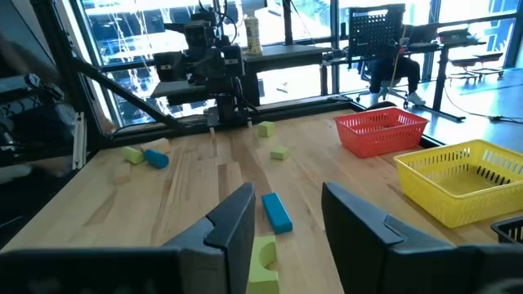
In image coordinates, must the small blue wooden cube at pixel 280,220 move up or down to reach the green block at pixel 258,282? Answer: down
Is your hand currently to the left of the green block at pixel 258,282? (yes/no) Answer: no
